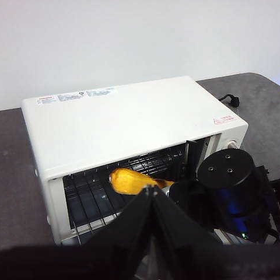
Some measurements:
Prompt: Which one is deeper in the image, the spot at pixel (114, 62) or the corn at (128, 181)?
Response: the spot at pixel (114, 62)

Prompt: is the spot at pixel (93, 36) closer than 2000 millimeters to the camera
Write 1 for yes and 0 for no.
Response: 1

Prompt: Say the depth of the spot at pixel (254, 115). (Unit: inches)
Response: 33.9 inches

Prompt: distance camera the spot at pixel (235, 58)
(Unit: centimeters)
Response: 102.6 centimeters

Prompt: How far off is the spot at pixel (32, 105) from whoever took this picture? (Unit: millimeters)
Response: 468 millimeters

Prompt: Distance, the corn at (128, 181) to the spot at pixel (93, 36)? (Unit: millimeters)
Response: 489 millimeters

